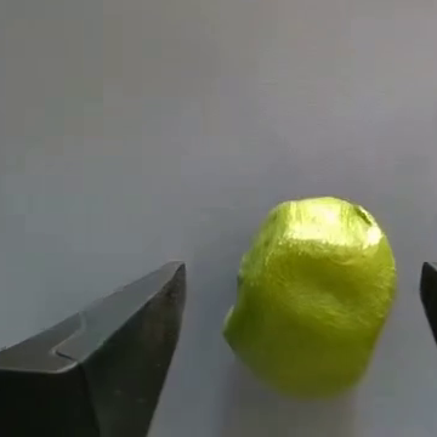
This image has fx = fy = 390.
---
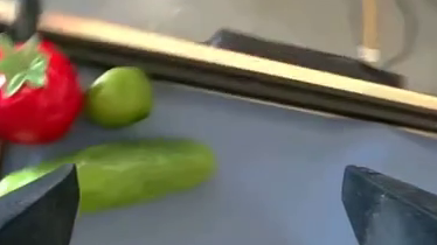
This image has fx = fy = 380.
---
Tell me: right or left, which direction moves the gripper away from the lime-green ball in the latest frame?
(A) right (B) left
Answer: A
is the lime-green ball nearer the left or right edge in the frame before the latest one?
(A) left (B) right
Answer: B
